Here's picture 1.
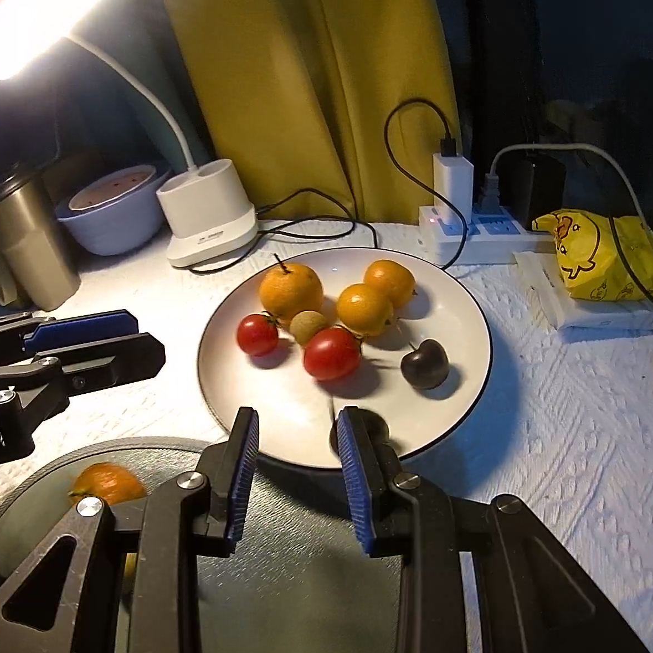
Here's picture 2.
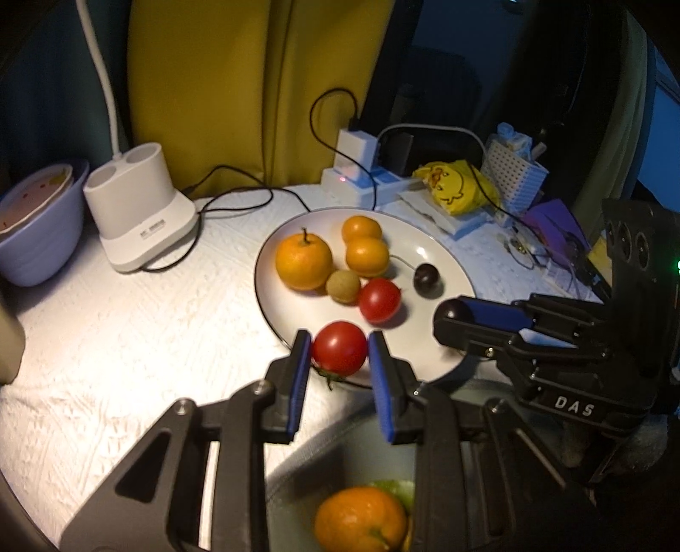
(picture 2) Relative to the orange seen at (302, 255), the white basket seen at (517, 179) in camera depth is farther.
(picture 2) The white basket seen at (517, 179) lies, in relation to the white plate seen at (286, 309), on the right side of it in the image.
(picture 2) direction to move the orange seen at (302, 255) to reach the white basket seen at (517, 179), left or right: right
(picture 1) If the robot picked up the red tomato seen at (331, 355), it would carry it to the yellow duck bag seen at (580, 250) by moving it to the right in the frame.
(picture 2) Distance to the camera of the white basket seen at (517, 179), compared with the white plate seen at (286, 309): farther.
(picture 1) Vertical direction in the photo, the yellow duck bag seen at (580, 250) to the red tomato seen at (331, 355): down.
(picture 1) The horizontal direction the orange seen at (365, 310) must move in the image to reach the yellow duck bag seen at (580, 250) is right.
